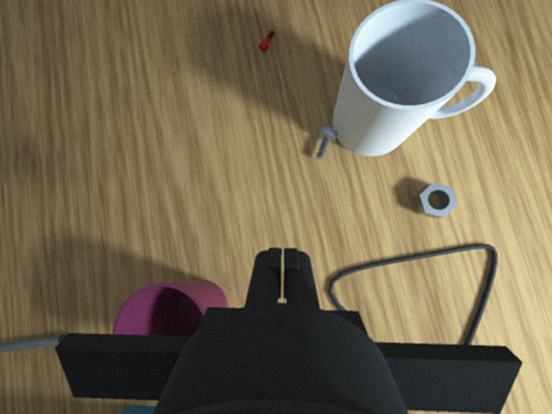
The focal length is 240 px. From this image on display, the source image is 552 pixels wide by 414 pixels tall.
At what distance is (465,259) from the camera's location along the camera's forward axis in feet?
0.810

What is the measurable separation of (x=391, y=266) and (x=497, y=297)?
0.105 m

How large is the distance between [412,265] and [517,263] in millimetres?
100

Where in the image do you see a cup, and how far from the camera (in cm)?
(168, 308), 26.0 cm

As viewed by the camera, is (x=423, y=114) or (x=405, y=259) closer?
(x=423, y=114)

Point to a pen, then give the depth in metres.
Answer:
(31, 343), 0.284 metres

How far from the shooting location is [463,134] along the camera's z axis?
259mm

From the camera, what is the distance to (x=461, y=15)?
0.273 m

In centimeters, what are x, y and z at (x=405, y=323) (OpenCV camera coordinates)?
(13.6, 12.2, 24.7)

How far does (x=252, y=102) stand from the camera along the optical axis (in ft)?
0.960

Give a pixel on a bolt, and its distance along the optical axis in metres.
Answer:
(326, 138), 0.264 metres

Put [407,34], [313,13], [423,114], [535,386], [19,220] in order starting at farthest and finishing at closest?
1. [19,220]
2. [313,13]
3. [535,386]
4. [407,34]
5. [423,114]

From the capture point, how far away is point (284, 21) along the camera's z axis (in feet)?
0.979

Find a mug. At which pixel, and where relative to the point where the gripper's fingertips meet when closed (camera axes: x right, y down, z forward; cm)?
(406, 73), offset (12.7, -16.4, 10.7)

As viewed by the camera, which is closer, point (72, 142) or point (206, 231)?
point (206, 231)

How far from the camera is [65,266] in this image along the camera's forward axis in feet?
0.986

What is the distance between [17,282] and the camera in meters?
0.306

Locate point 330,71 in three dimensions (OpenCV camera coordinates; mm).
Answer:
(66, -163, 285)

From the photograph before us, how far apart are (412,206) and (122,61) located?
0.412 meters

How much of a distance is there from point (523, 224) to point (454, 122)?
12.7cm

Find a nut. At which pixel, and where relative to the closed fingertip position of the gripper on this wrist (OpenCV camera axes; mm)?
(443, 197), offset (172, -41, 118)

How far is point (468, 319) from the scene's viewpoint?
0.241 m
